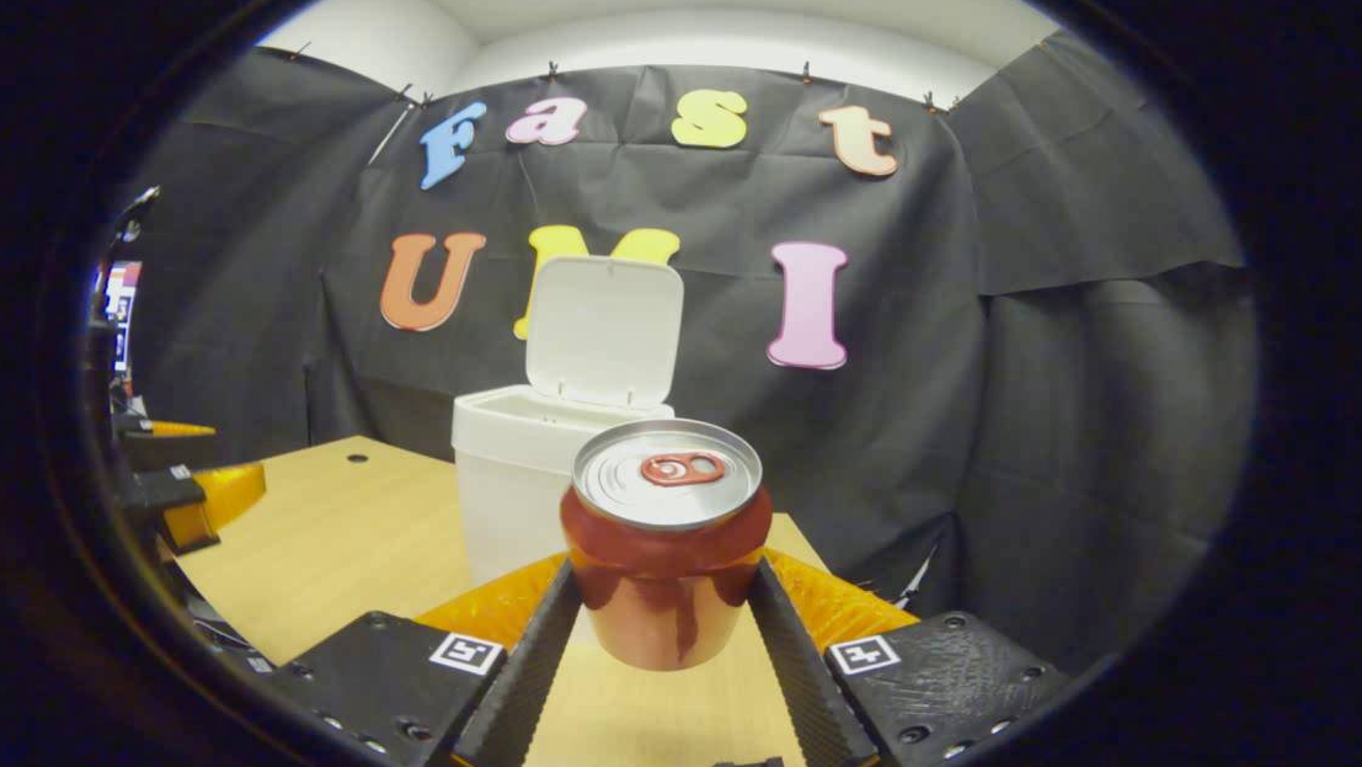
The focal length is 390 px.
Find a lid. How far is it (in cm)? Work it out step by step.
Position in the image: (602, 301)
Edge pixels: (529, 322), (677, 339)
Apparent span = √((677 - 529)² + (339 - 322)²) = 149 px
Actual span ≈ 19.3 cm
Distance from the camera = focal length · actual span / apparent span = 390 · 19.3 / 149 = 50.5 cm
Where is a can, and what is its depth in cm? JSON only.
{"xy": [668, 497], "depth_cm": 10.0}
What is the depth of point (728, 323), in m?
0.805
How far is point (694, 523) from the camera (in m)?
0.091
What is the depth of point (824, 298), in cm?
75.8
